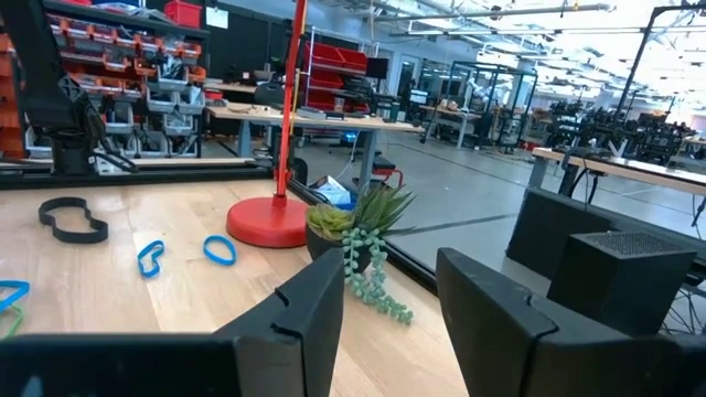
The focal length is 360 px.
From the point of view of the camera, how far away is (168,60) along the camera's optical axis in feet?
6.52

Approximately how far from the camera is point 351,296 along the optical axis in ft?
1.40

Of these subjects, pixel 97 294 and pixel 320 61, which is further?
pixel 320 61

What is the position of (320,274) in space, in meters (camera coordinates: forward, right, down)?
(0.084, -0.008, 0.017)

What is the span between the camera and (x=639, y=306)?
64.12 inches

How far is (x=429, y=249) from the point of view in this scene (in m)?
2.52

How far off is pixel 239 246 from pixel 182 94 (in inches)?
78.06

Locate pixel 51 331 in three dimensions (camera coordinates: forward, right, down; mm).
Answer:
(305, -262, 114)

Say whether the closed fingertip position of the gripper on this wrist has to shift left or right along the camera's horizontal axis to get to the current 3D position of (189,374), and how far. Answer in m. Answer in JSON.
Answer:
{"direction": "left", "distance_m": 0.027}

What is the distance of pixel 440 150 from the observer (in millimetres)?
5418

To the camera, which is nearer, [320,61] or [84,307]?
[84,307]

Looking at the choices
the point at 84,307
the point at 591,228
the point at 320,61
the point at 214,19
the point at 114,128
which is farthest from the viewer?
the point at 320,61

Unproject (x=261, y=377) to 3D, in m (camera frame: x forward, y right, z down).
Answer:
(0.041, -0.011, 0.020)

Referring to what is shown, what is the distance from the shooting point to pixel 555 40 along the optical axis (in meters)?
5.10

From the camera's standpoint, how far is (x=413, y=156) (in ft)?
17.05

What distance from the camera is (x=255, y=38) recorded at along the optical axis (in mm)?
4382

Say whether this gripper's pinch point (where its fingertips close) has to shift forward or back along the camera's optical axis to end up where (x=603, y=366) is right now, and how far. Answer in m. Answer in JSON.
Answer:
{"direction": "back", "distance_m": 0.065}

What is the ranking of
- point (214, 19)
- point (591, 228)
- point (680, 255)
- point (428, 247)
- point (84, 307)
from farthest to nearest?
point (214, 19) → point (428, 247) → point (591, 228) → point (680, 255) → point (84, 307)

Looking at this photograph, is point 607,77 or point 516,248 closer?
point 516,248

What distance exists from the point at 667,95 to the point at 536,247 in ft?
11.44

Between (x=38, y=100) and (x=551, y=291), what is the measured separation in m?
1.97

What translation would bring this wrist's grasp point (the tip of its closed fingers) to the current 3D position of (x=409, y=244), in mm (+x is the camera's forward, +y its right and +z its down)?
(2462, 386, 300)

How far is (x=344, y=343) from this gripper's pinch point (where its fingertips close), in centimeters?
26.9

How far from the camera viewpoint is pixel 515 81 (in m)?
5.24

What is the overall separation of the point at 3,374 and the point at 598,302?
189.5 cm

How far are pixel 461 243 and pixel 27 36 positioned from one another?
2.60 m

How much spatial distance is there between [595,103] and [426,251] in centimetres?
430.8
